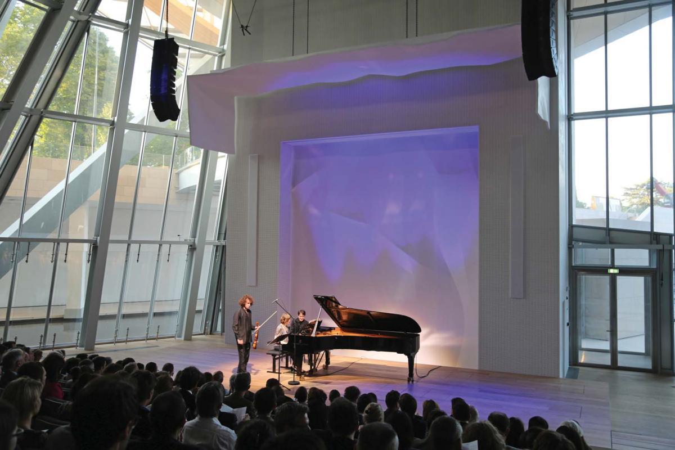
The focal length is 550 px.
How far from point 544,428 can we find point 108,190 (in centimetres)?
1012

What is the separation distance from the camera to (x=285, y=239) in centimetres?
1244

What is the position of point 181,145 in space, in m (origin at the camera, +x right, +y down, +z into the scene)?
(-3.83, -1.94, 13.43)

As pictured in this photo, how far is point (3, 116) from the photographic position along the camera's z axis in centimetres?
991

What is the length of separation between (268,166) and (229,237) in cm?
191

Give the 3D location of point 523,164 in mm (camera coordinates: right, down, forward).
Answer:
(3433, -1117, 10102)

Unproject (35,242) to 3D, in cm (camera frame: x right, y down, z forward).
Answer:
(-621, 36, 1126)

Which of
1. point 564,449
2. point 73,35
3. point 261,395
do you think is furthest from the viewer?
point 73,35

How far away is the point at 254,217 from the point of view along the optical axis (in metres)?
12.5

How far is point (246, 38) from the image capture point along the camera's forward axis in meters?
13.0

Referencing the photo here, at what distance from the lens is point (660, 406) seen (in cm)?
866

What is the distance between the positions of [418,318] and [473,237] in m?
2.00

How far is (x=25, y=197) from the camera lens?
10977mm

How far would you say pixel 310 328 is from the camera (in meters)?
9.96

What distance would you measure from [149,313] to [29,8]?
7.08m

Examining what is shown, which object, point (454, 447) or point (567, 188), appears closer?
point (454, 447)

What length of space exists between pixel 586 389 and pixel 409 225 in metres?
4.49

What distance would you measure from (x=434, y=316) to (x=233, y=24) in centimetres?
834

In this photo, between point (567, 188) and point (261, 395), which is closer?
point (261, 395)

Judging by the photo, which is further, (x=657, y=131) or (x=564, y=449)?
(x=657, y=131)

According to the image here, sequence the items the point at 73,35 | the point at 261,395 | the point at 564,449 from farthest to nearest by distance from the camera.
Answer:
the point at 73,35 → the point at 261,395 → the point at 564,449

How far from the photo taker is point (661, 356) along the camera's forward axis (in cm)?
1119

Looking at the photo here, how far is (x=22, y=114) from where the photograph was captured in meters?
10.7
